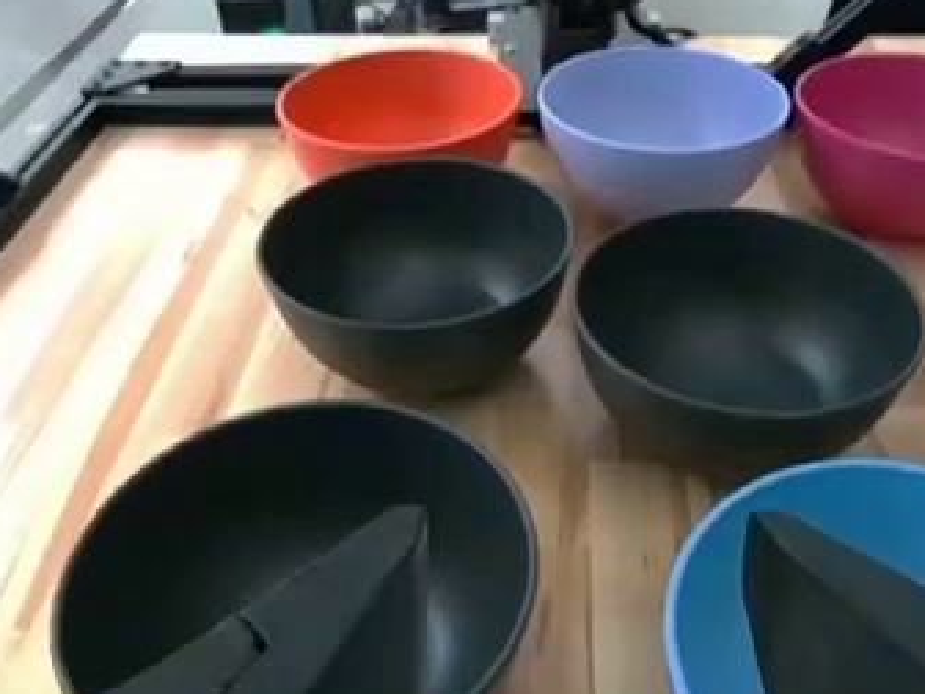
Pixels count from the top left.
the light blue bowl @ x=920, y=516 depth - 31.2 cm
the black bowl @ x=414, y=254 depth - 49.2 cm
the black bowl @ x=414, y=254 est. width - 14.3 cm
